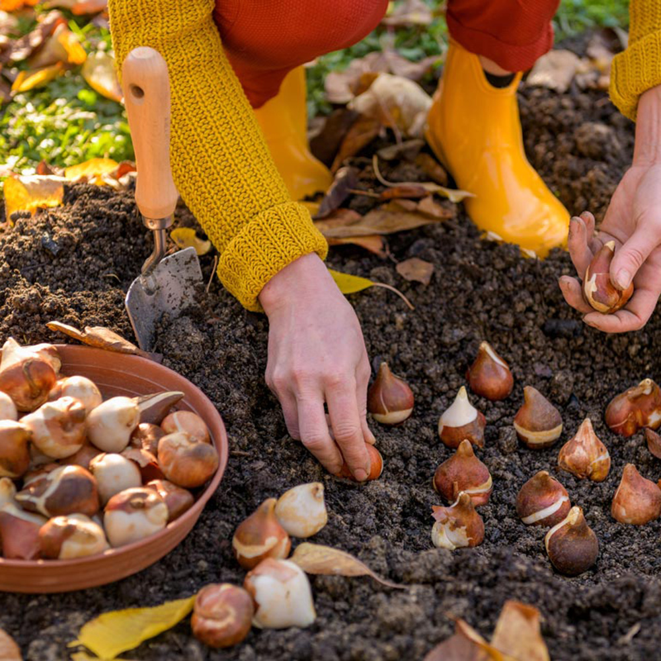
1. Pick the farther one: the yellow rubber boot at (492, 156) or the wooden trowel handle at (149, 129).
The yellow rubber boot, I'd say.
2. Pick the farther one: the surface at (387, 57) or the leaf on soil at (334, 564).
The surface at (387, 57), I'd say.
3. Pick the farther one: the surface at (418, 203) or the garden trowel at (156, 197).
The surface at (418, 203), I'd say.
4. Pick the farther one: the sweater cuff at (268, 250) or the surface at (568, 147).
The surface at (568, 147), I'd say.
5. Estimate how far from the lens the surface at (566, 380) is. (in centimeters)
112.1 centimeters or so.
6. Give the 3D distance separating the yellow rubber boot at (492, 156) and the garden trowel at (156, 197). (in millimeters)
Straight line: 445 millimeters.
